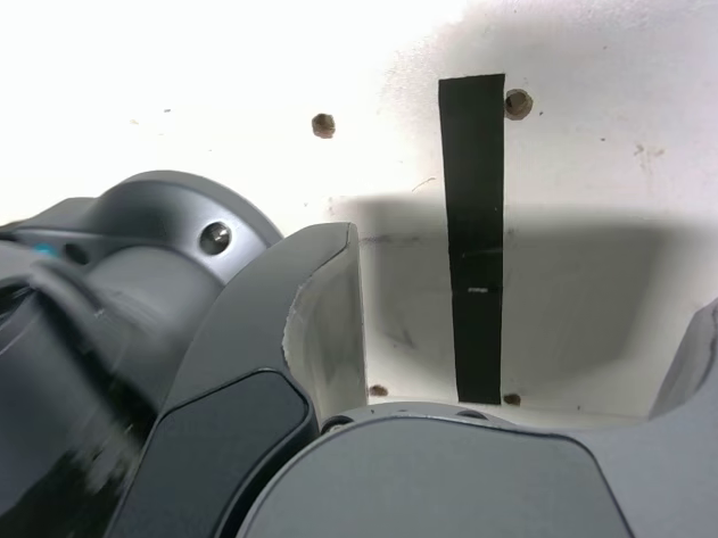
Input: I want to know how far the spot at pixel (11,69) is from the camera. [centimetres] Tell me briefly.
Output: Roughly 17.1 cm from the viewpoint.
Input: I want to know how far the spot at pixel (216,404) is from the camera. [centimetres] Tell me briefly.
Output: Roughly 7.0 cm from the viewpoint.
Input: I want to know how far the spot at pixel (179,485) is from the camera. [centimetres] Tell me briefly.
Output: Roughly 6.0 cm from the viewpoint.
